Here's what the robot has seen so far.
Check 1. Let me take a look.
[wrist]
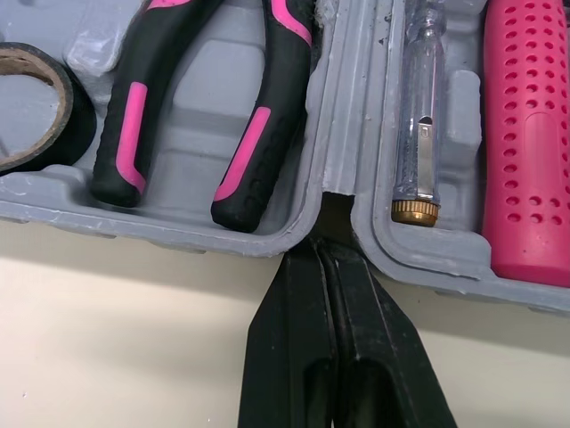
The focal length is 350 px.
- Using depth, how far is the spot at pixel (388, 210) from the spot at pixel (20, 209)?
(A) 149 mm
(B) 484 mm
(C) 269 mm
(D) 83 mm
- (D)
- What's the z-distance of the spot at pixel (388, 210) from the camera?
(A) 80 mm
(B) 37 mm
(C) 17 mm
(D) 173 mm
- (A)
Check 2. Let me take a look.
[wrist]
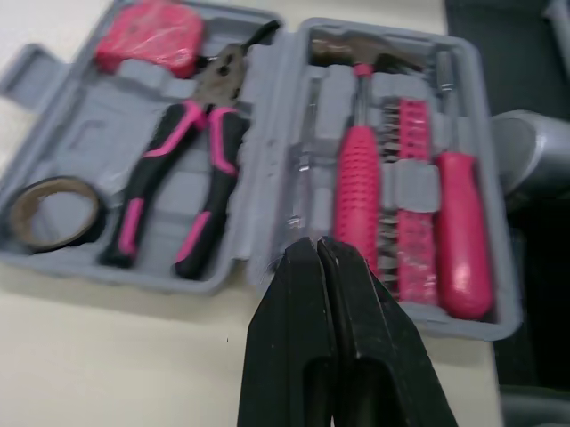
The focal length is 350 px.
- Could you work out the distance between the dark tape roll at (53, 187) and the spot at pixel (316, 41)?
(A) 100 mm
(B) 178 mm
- (B)
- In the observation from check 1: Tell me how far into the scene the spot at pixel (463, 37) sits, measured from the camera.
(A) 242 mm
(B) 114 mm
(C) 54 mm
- (B)
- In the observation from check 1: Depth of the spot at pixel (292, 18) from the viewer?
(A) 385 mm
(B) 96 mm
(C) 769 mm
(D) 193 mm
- (B)
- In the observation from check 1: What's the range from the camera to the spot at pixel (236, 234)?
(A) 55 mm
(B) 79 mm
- (B)
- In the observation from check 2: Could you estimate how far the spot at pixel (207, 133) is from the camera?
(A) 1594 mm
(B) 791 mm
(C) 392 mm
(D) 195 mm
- (D)
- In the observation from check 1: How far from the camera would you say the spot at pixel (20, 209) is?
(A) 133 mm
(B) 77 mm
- (B)
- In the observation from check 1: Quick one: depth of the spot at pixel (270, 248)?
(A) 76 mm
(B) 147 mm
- (A)
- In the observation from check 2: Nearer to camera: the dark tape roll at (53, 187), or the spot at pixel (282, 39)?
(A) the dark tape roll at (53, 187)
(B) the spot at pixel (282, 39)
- (A)
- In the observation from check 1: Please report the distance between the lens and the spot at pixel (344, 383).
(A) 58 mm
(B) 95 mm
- (A)
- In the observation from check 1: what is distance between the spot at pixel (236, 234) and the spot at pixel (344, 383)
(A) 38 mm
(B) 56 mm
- (A)
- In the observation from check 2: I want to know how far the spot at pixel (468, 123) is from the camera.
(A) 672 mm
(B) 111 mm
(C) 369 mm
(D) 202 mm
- (D)
